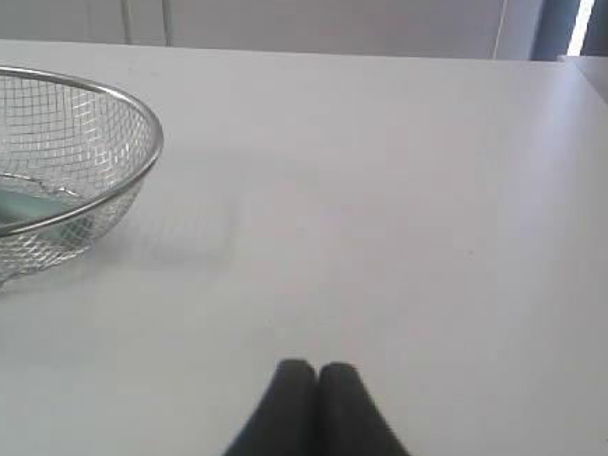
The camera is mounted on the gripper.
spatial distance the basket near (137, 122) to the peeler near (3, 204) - 9 cm
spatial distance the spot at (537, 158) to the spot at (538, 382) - 24 cm
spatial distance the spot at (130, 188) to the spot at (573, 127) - 38 cm
